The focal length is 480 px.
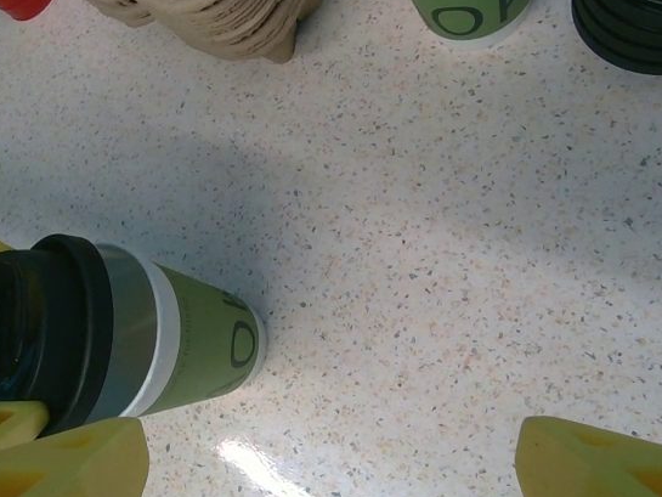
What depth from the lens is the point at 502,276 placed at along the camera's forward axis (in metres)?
0.253

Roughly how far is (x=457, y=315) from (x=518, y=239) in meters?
0.051

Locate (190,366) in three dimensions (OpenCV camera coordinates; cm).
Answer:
(-6.5, 5.4, 21.6)

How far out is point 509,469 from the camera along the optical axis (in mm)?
231

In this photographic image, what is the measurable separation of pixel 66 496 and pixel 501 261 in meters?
0.231

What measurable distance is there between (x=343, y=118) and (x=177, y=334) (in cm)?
18.0

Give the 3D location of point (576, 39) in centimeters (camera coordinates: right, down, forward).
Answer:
(13.5, -11.5, 26.5)

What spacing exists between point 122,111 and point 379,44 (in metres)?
0.229

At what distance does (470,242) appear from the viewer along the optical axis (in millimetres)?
264

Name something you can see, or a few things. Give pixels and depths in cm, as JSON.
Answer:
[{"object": "takeout coffee", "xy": [193, 339], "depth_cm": 21.7}]

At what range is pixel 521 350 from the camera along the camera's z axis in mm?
241

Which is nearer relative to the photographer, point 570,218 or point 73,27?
point 570,218

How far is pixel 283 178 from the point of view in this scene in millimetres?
323

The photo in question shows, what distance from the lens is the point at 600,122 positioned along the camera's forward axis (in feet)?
0.821

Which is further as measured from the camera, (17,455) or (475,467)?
(475,467)

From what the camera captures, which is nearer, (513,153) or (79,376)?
(79,376)

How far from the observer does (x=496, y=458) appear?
0.770 ft

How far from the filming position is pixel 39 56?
475 mm
